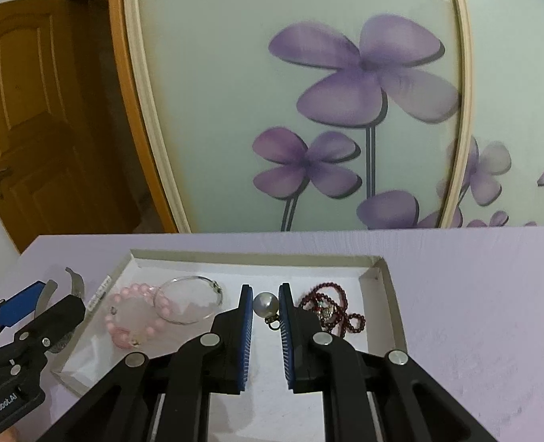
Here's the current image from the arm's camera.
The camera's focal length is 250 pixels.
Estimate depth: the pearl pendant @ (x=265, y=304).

11.6cm

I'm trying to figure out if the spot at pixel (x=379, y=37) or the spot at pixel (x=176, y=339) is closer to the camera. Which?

The spot at pixel (x=176, y=339)

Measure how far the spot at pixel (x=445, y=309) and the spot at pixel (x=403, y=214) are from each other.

52.0cm

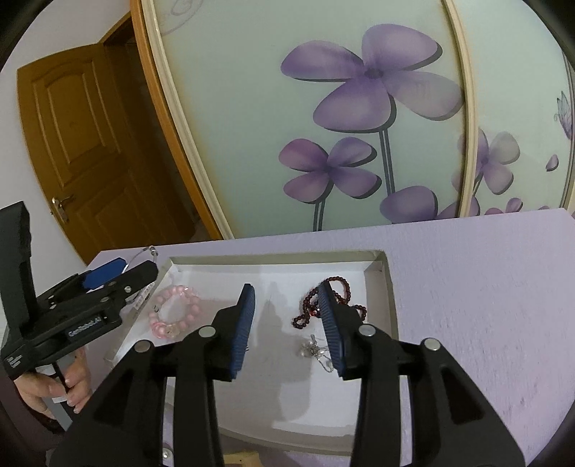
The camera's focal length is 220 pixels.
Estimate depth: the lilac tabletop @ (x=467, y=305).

15.4cm

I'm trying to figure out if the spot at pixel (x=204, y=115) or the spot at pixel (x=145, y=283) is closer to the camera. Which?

The spot at pixel (x=145, y=283)

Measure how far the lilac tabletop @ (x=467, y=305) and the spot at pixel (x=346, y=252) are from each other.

14.5cm

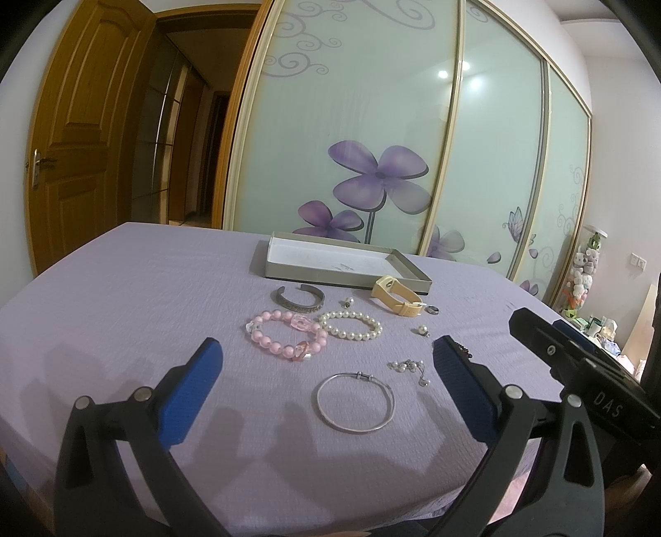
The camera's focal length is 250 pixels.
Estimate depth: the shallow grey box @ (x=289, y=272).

38.7cm

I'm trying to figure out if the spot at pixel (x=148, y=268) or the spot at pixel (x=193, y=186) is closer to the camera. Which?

The spot at pixel (x=148, y=268)

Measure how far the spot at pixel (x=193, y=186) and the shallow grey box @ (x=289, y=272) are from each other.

350.4cm

